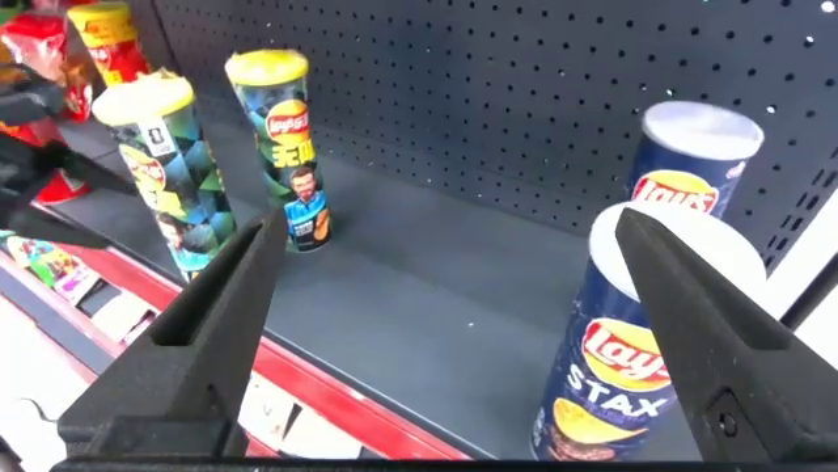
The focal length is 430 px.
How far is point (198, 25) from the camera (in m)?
0.652
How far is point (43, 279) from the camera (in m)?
1.013
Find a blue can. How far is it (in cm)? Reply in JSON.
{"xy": [702, 139], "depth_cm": 26.4}
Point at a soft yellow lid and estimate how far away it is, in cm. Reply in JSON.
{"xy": [259, 67], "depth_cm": 35.5}
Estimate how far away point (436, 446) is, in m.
0.325
